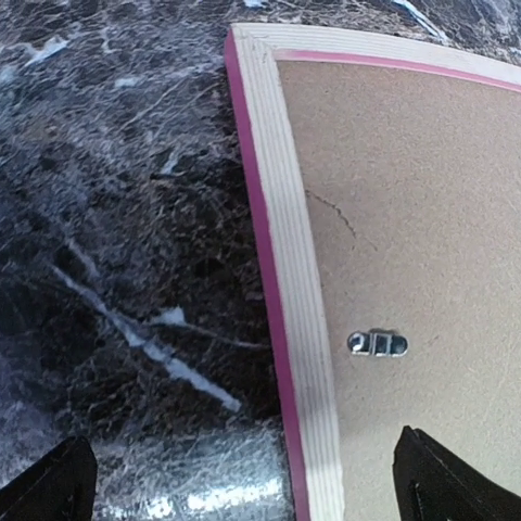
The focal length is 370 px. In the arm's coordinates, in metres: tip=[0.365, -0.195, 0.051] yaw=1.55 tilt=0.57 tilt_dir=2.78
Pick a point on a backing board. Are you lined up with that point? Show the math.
Backing board: at (442, 239)
Spot straight below the gripper: (223, 420)
Gap right in the image: about 0.095 m
Gap up in the image: about 0.068 m
Image right, in the arm's axes = (cos(yaw), sin(yaw)) = (cos(1.55), sin(1.55)) = (0.021, 1.000)
Image up, in the arm's axes = (-sin(yaw), cos(yaw)) = (-1.000, 0.021)
Move = gap right * image right + gap up * image up = 0.095 * (0.021, 1.000) + 0.068 * (-1.000, 0.021) = (-0.066, 0.096) m
Target = tip + move = (0.365, -0.195) + (-0.066, 0.096) = (0.299, -0.099) m
Distance to move = sqrt((-0.066)^2 + 0.096^2) = 0.116 m
Lined up (within 0.02 m)? 0.116 >= 0.02, so no
